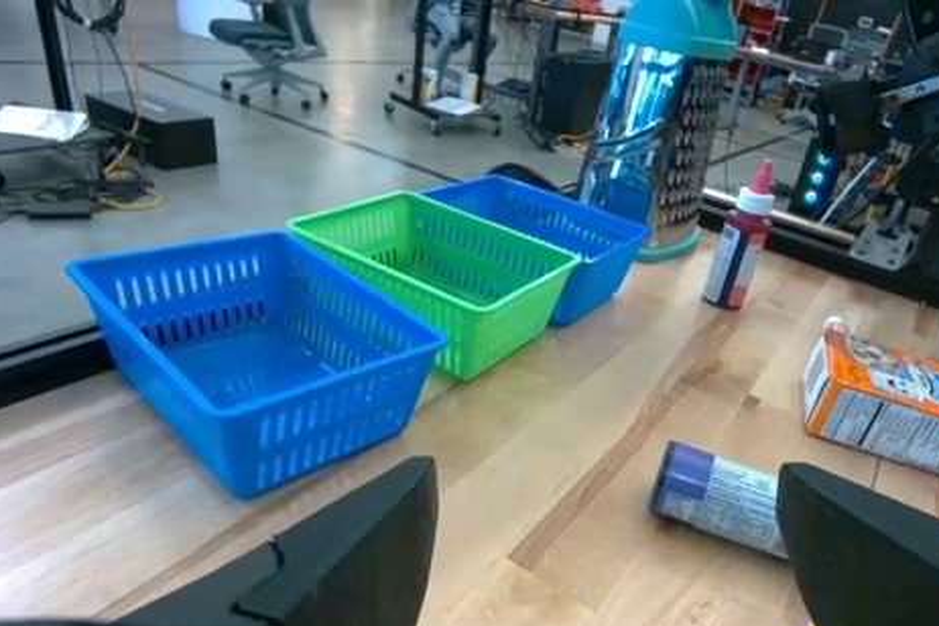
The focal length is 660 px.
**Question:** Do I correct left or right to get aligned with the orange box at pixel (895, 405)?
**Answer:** right

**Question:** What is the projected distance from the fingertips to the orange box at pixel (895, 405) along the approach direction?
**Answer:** 299 millimeters

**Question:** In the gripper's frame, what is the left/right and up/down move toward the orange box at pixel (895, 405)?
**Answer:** right by 214 millimeters, then down by 112 millimeters

